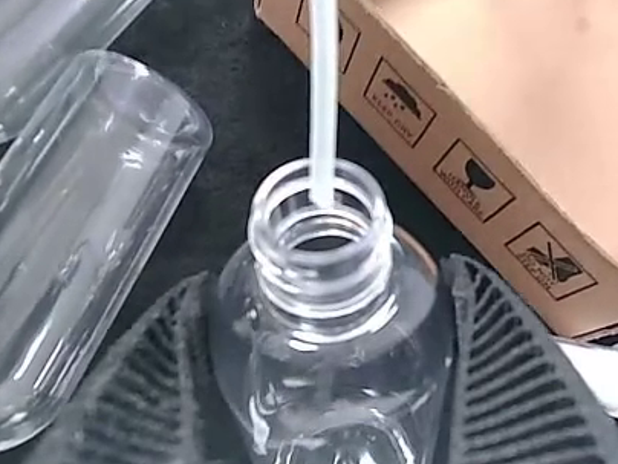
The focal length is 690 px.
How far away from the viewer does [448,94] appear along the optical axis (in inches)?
7.12

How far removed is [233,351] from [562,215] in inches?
3.82

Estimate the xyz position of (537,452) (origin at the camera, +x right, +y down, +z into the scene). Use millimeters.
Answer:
(29, 28, 89)

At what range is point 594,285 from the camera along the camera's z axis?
0.605ft

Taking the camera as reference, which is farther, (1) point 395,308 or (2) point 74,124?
(2) point 74,124

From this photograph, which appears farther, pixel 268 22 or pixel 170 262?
pixel 268 22

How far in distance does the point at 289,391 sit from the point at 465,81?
15.4 cm

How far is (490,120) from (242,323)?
0.482ft

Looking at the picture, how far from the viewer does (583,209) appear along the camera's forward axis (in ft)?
0.76

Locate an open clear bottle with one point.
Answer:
[328,368]

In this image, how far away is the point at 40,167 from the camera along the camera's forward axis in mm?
179

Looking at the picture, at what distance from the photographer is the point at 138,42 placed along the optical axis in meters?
0.23

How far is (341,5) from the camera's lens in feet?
0.63

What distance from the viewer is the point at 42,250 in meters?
0.17

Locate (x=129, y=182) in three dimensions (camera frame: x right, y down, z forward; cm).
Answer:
(-4.6, -1.3, 18.4)

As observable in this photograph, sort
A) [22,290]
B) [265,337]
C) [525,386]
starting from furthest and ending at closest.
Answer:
[22,290], [265,337], [525,386]

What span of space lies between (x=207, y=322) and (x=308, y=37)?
0.12 meters

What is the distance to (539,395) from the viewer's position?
97 mm
